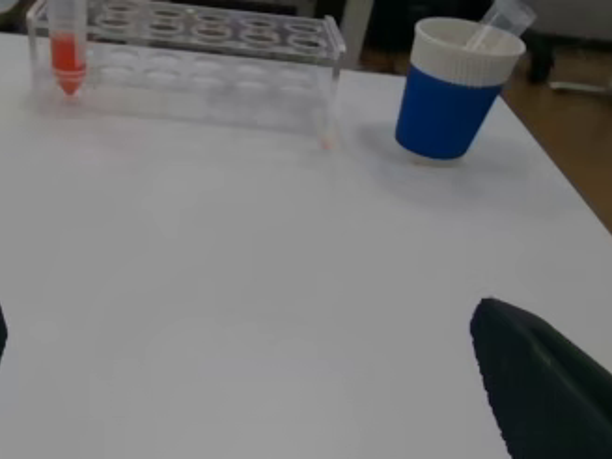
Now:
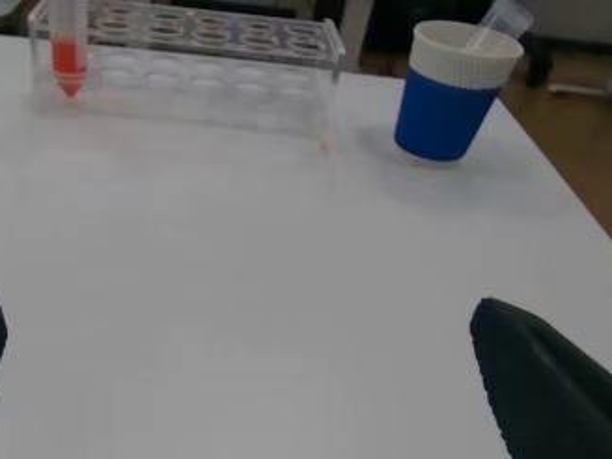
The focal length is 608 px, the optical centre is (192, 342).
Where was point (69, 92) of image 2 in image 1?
[68, 90]
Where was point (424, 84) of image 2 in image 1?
[425, 82]
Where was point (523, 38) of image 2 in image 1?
[525, 35]
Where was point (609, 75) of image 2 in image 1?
[611, 72]
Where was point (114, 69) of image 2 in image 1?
[114, 67]
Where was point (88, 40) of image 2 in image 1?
[87, 37]
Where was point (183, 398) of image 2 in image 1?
[183, 398]
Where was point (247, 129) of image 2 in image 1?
[247, 127]
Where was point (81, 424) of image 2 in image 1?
[79, 425]
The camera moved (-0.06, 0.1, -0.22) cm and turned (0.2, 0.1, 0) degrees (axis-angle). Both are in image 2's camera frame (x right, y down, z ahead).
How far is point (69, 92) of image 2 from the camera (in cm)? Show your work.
Same point in image 1: (68, 90)
Lens distortion: small
Corrected for the turn = (68, 90) rotated by (-0.2, -0.1, 0) degrees = (67, 92)
Parallax in x = 67 − 69 = -2 px, too small to triangulate
Depth ≈ 49.4 cm
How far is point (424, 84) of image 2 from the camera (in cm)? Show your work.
Same point in image 1: (425, 82)
Lens distortion: small
Corrected for the turn = (425, 82) rotated by (-0.2, -0.1, 0) degrees = (423, 85)
Parallax in x = 423 − 424 = -1 px, too small to triangulate
Depth ≈ 44.8 cm
